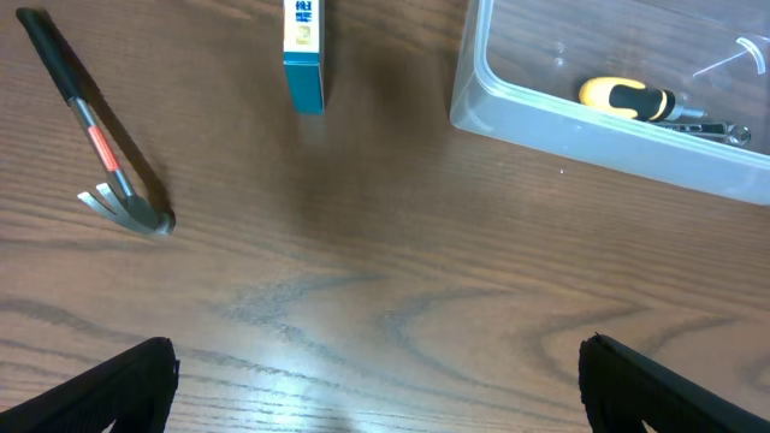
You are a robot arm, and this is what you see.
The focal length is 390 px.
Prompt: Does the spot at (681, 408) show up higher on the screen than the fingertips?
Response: No.

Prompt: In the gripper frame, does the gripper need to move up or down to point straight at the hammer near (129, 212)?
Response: down

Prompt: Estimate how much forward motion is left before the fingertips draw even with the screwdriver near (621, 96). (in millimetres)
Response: 237

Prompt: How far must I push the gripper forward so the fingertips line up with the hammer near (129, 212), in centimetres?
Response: 14.3

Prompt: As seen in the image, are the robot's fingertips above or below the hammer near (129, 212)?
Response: Below.

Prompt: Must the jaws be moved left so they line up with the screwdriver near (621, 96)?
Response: No.

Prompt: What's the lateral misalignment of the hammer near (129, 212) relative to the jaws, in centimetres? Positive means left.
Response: 15.8

